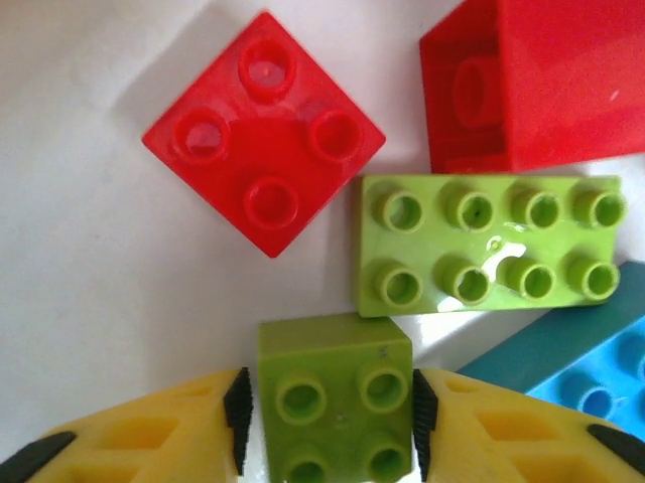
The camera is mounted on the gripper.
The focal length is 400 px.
What's the z-distance of the long lime brick located at (x=489, y=247) from the camera (inches)? Answer in JSON.
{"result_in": 3.6}
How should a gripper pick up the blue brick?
Grip it firmly by opposite sides.
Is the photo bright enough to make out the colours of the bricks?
Yes, the lighting is bright enough to see the colours clearly.
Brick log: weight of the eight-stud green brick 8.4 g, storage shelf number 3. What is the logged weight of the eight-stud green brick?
8.4 g
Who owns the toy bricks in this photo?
I can't tell from the photo.
